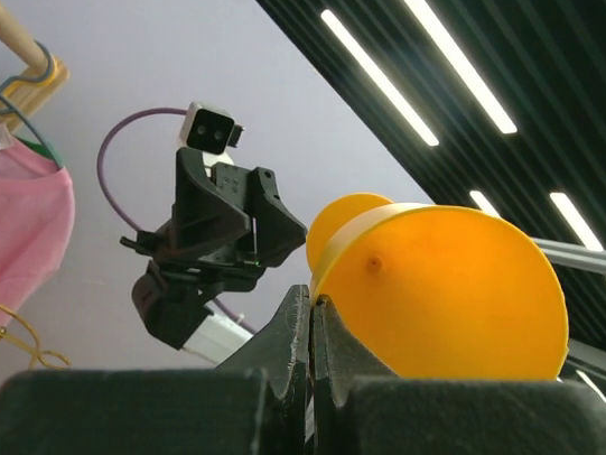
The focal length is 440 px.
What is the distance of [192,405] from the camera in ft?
0.106

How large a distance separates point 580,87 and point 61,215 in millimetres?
2068

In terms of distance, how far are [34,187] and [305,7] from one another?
2.670 meters

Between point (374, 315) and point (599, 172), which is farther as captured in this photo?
point (599, 172)

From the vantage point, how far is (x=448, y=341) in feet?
0.546

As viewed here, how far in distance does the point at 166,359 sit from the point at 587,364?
4089mm

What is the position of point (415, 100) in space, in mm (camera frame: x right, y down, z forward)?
(736, -834, 2885)

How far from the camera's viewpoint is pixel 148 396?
0.033 meters

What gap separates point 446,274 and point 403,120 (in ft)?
10.396

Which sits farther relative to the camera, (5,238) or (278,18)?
(278,18)

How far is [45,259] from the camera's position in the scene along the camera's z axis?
612 millimetres

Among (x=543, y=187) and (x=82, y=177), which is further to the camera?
(x=543, y=187)

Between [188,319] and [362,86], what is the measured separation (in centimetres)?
297.6

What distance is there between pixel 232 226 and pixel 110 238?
568 mm

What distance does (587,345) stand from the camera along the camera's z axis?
381.8cm

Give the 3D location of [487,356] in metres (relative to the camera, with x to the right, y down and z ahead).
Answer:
(0.067, 0.047, 0.155)

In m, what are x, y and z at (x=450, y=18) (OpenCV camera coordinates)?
(0.704, -0.993, 2.087)

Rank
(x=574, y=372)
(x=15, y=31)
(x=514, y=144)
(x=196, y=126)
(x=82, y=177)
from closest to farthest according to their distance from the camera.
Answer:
(x=196, y=126) → (x=15, y=31) → (x=82, y=177) → (x=514, y=144) → (x=574, y=372)

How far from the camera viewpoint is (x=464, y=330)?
0.164 m

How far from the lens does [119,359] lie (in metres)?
0.841

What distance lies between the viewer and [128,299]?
83.5 cm

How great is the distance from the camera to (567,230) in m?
2.790

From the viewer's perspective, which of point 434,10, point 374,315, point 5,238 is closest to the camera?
point 374,315
